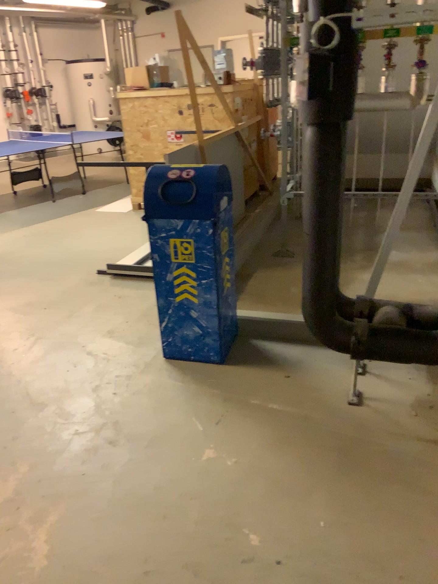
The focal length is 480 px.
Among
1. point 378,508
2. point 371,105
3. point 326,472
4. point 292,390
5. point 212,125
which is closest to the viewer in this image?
point 378,508

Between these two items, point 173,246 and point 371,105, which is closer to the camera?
point 173,246

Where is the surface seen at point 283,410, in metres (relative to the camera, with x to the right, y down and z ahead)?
(0.31, 0.60, 2.32)

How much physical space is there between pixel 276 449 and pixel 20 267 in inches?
125

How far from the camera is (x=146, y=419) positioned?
7.59 feet

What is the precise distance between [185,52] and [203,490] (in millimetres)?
3360

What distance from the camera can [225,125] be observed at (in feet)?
15.8

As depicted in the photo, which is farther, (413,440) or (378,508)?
(413,440)

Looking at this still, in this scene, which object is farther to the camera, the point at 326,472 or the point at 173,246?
the point at 173,246

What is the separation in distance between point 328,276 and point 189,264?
2.45ft

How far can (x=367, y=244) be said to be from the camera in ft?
14.1

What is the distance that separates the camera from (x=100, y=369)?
8.98ft

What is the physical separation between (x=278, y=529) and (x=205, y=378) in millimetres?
1015

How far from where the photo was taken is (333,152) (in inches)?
74.5

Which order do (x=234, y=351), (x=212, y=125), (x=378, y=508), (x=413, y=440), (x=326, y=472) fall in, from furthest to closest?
(x=212, y=125), (x=234, y=351), (x=413, y=440), (x=326, y=472), (x=378, y=508)

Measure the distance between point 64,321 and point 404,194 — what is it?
233cm

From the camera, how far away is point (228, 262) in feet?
9.03

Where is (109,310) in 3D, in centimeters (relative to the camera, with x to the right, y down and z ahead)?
(-78, 18, 345)

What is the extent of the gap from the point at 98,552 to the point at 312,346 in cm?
161

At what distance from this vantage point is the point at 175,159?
13.4 feet

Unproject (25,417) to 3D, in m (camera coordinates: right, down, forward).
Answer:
(-0.95, 0.65, 2.37)

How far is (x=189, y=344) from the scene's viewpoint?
2721mm

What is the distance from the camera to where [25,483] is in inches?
77.9
